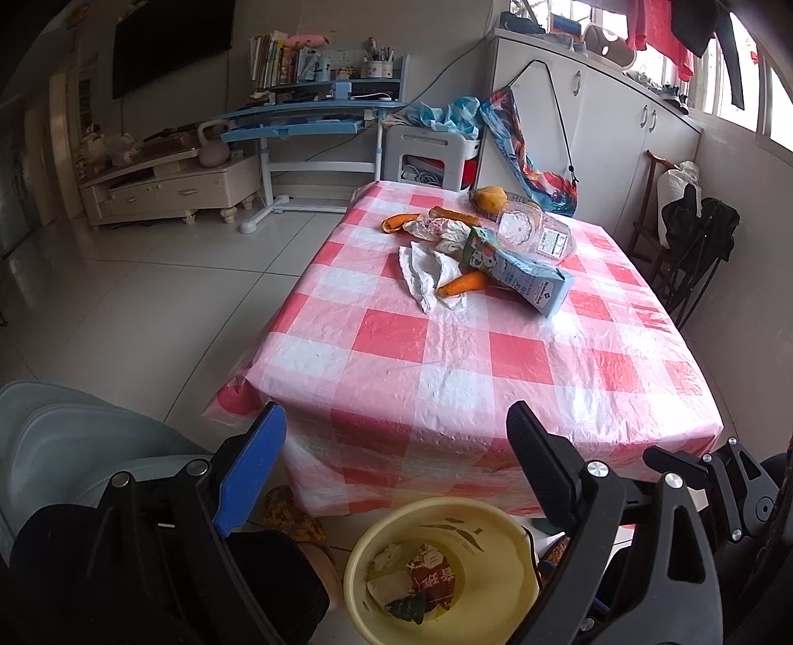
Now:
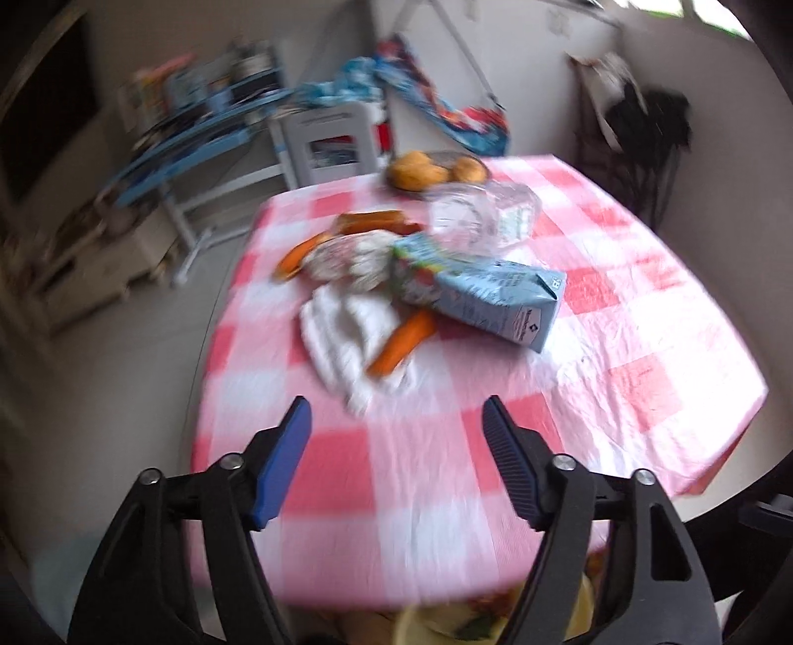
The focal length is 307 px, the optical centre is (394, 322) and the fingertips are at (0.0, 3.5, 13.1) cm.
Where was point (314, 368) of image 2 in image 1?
[400, 281]
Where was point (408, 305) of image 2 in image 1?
[471, 267]
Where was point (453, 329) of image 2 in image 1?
[495, 292]
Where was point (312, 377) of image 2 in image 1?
[397, 285]
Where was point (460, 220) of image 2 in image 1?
[518, 227]
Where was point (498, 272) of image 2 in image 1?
[533, 265]
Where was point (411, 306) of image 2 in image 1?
[473, 268]
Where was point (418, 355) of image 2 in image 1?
[469, 296]
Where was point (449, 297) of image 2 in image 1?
[500, 266]
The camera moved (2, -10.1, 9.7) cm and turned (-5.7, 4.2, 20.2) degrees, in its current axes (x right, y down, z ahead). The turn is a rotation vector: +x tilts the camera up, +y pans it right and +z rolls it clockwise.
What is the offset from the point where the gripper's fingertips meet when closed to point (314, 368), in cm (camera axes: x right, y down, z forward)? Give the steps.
Same point in image 1: (400, 281)
Lens distortion: small
Corrected for the turn = (400, 281) rotated by (5.7, -4.2, -20.2) degrees = (358, 254)
Disparity in y = 254 - 368 = -114 px
Pixels from centre = 254 - 322 = -68 px
Depth = (focal length * move down - pixels from centre * move ahead) / disparity = (307 * (-10.1) - (-68) * 9.7) / (-114) = (-3100.7 - (-659.6)) / (-114) = -2441.1 / (-114) = 21.4 cm
Right of the camera ~ -5.8 cm
Down from the camera ~ 3.3 cm
Offset = (right, down, depth) - fingertips = (-5.8, 3.3, 21.4) - (0.0, 3.5, 13.1) = (-5.8, -0.2, 8.3) cm
Would closing now pinch that exact spot? no
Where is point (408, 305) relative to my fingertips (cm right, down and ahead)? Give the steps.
Same point in image 1: (471, 267)
Lens distortion: small
Corrected for the turn = (471, 267) rotated by (5.7, -4.2, -20.2) degrees = (420, 216)
Disparity in y = 216 - 305 = -89 px
Pixels from centre = 216 - 322 = -106 px
Depth = (focal length * move down - pixels from centre * move ahead) / disparity = (307 * (-10.1) - (-106) * 9.7) / (-89) = (-3100.7 - (-1028.2)) / (-89) = -2072.5 / (-89) = 23.3 cm
Right of the camera = (x - centre x) * depth / focal length = (408 - 394) * 23.3 / 307 = 1.1 cm
Down from the camera = (y - centre y) * depth / focal length = (305 - 322) * 23.3 / 307 = -1.3 cm
Offset = (right, down, depth) - fingertips = (1.1, -1.3, 23.3) - (0.0, 3.5, 13.1) = (1.1, -4.8, 10.2) cm
Would closing now pinch that exact spot? no
